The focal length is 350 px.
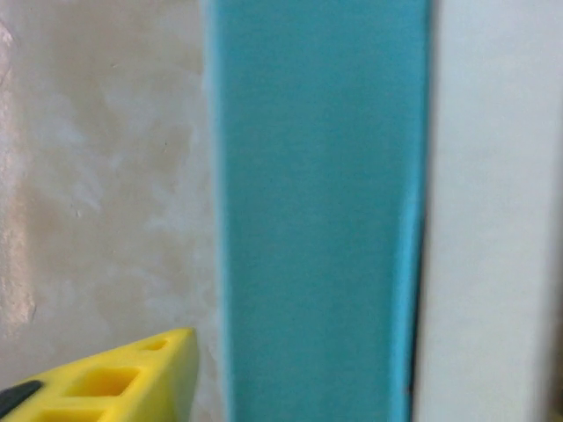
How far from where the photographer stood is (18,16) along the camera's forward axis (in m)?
0.14

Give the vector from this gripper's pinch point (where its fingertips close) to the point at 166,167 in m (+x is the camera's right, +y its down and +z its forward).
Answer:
(-0.055, -0.058, 0.070)

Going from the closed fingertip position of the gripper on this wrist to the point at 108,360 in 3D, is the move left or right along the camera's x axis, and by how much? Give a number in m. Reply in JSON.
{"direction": "left", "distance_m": 0.037}

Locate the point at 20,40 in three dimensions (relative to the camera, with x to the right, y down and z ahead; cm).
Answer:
(-10.8, -7.3, 14.2)

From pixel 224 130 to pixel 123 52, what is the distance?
0.06 m

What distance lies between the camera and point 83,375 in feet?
0.23

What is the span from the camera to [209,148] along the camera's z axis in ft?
0.54

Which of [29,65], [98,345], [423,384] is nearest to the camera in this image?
[423,384]

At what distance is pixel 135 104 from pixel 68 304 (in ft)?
0.33

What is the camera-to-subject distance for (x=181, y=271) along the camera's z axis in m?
0.17

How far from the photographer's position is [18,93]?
145 mm

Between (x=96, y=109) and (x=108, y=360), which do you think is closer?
(x=108, y=360)

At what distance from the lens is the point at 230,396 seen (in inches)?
7.47

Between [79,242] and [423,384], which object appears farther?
[79,242]

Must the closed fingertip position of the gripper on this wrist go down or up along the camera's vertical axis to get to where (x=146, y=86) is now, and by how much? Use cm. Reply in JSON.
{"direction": "up", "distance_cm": 9.3}

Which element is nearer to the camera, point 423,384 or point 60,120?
point 423,384

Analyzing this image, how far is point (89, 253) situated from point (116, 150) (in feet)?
0.17

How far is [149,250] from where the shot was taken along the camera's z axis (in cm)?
16.8

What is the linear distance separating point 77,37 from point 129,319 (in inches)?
5.16

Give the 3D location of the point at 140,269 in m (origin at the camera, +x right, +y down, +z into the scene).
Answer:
(-0.069, 0.027, 0.168)

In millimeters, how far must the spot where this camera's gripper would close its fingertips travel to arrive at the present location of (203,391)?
119

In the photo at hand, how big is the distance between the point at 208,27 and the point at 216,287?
125 mm

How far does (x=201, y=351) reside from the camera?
18.2 cm

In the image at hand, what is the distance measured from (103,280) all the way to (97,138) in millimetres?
67

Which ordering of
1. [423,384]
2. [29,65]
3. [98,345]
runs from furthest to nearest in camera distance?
1. [98,345]
2. [29,65]
3. [423,384]

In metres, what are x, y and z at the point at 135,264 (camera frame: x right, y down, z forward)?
(-0.071, 0.024, 0.167)

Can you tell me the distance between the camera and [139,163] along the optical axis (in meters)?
0.16
